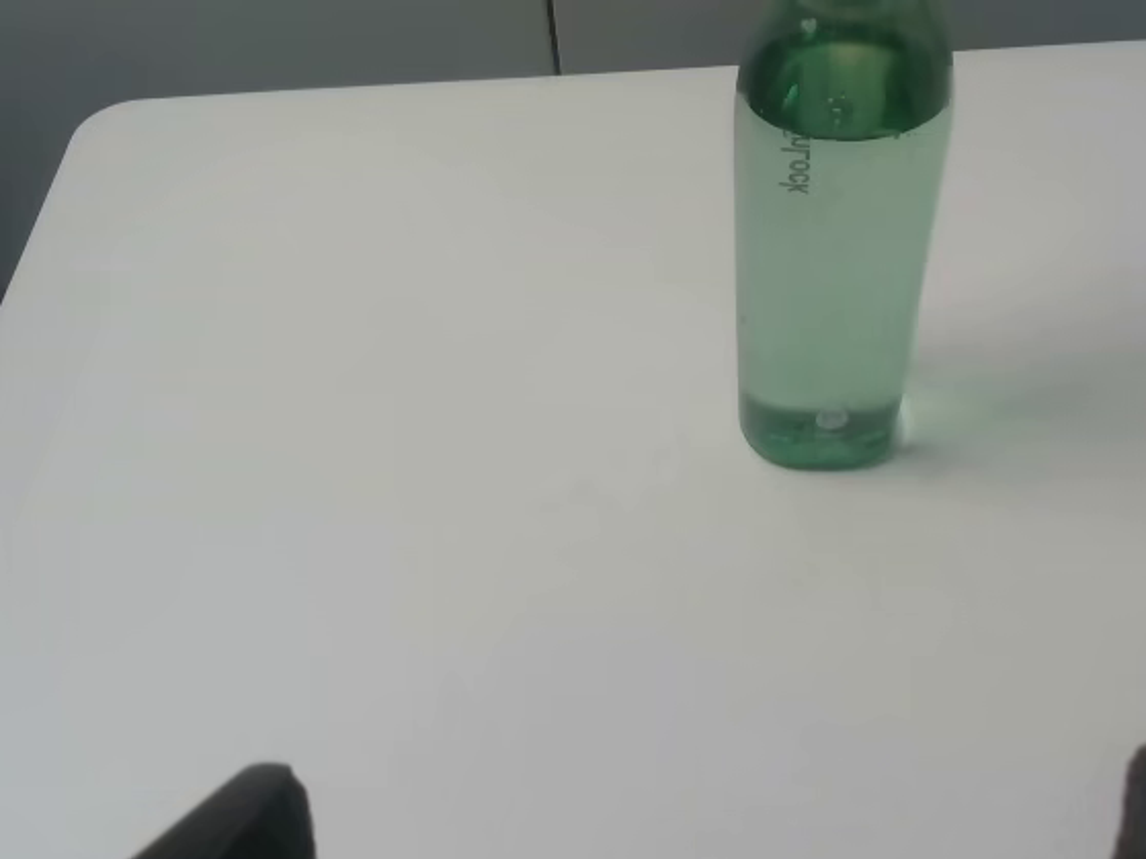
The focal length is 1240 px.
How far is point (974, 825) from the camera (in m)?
0.383
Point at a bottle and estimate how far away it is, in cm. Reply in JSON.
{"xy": [845, 80], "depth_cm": 34.7}
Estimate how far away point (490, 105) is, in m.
0.630
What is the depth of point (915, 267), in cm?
40.4
